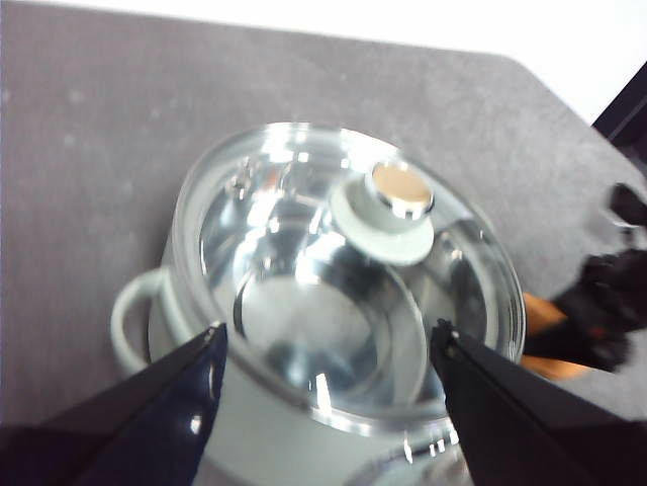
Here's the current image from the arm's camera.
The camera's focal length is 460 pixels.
* **the knob at x=389, y=208/the lid at x=304, y=244 farther from lens:** lid
* **pixel x=109, y=291 camera depth (cm):** 37.9
* **pixel x=176, y=403 to the lid at x=304, y=244 dist (cm):** 31.4
* **pixel x=219, y=150 camera depth (cm):** 32.0
